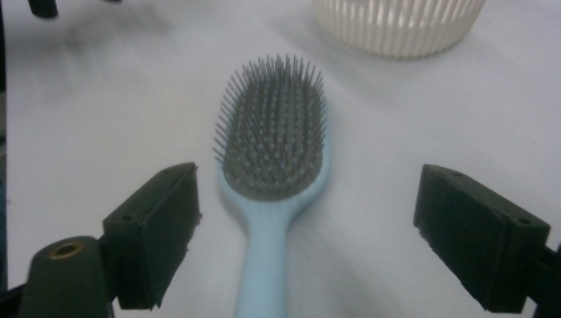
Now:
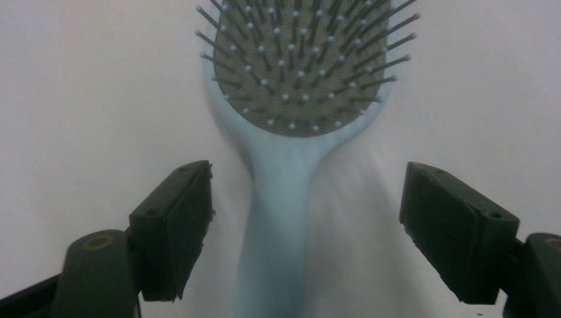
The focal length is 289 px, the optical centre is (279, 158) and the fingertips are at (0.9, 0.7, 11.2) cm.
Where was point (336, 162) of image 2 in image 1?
[307, 224]
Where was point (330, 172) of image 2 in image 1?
[303, 232]
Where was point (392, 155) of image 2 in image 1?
[347, 215]
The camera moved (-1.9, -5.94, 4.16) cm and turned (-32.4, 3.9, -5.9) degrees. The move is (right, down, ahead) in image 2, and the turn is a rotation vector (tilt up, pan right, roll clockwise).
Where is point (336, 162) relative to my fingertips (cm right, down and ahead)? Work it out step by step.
Match in image 1: (307, 224)
Lens distortion: small
Without the rotation = (307, 224) rotated by (32.4, -3.9, 5.9) degrees = (289, 57)
Disparity in y = 57 - 162 = -105 px
Pixels from centre = 57 - 158 = -101 px
Depth = (focal length * move down - pixels from centre * move ahead) / disparity = (289 * (-5.94) - (-101) * 4.16) / (-105) = (-1716.66 - (-420.16)) / (-105) = -1296.5 / (-105) = 12.3 cm
Right of the camera = (x - centre x) * depth / focal length = (336 - 279) * 12.3 / 289 = 2.4 cm
Down from the camera = (y - centre y) * depth / focal length = (162 - 158) * 12.3 / 289 = 0.2 cm
Offset = (right, down, depth) - fingertips = (2.4, 0.2, 12.3) - (0.9, 0.7, 11.2) = (1.5, -0.5, 1.1) cm
If I closed now, would that point be between the fingertips? maybe
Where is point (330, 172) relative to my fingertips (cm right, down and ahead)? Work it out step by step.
Match in image 1: (303, 232)
Lens distortion: small
Without the rotation = (303, 232) rotated by (32.4, -3.9, 5.9) degrees = (284, 65)
Disparity in y = 65 - 172 = -107 px
Pixels from centre = 65 - 158 = -93 px
Depth = (focal length * move down - pixels from centre * move ahead) / disparity = (289 * (-5.94) - (-93) * 4.16) / (-107) = (-1716.66 - (-386.88)) / (-107) = -1329.78 / (-107) = 12.4 cm
Right of the camera = (x - centre x) * depth / focal length = (330 - 279) * 12.4 / 289 = 2.2 cm
Down from the camera = (y - centre y) * depth / focal length = (172 - 158) * 12.4 / 289 = 0.6 cm
Offset = (right, down, depth) - fingertips = (2.2, 0.6, 12.4) - (0.9, 0.7, 11.2) = (1.3, -0.1, 1.2) cm
If I closed now, would that point be between the fingertips? maybe
